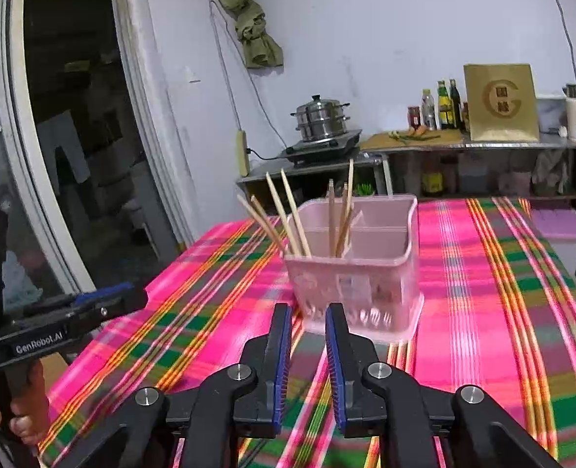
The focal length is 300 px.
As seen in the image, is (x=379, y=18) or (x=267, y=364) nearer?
(x=267, y=364)

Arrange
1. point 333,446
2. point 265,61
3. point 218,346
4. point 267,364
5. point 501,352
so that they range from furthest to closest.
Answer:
point 265,61
point 218,346
point 501,352
point 333,446
point 267,364

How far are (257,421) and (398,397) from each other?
1.37 inches

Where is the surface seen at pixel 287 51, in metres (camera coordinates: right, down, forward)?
(-0.017, -1.077, 1.547)

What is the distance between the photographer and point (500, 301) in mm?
301

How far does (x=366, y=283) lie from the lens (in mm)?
294

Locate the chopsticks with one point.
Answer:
(283, 217)

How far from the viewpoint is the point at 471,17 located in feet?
3.29

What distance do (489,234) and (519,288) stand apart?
0.16 metres

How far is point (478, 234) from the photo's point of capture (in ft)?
1.48

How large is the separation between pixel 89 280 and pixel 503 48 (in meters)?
2.11

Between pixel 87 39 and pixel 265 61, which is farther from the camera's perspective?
pixel 87 39

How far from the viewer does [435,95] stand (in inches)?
51.33

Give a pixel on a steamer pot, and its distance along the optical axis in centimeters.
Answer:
[320, 119], 135.1 centimeters

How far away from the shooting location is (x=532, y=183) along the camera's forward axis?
1.11 meters

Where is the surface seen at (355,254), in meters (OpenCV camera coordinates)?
(0.076, 0.023, 0.338)

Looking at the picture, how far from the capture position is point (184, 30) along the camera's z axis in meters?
1.14

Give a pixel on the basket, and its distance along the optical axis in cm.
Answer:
(357, 281), 29.9 cm

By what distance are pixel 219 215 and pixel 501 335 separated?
1.32 m

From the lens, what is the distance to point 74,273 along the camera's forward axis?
0.89 metres
